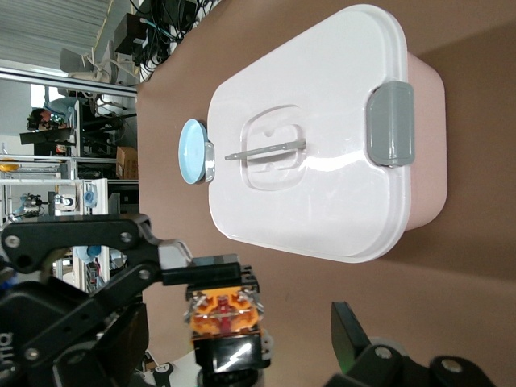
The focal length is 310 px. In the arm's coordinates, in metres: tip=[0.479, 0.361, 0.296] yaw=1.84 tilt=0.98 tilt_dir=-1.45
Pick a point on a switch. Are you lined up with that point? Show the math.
Switch: at (224, 311)
Spot straight below the gripper: (477, 247)
Error right in the picture ≈ -0.023 m
Error up in the picture ≈ -0.009 m
Picture right, in the arm's axes = (cos(yaw), sin(yaw)) = (cos(1.84), sin(1.84)) = (-0.266, 0.964)
Picture up, in the arm's axes = (-sin(yaw), cos(yaw)) = (-0.964, -0.266)
Move = error right × picture right + error up × picture up = -0.023 × (-0.266, 0.964) + (-0.009) × (-0.964, -0.266) = (0.015, -0.020) m
Goal = tip + move = (0.479, 0.361) + (0.015, -0.020) = (0.494, 0.341) m
Length of the move = √(0.015² + (-0.020)²) = 0.025 m
Lined up (within 0.02 m)? 0.025 ≥ 0.02, so no
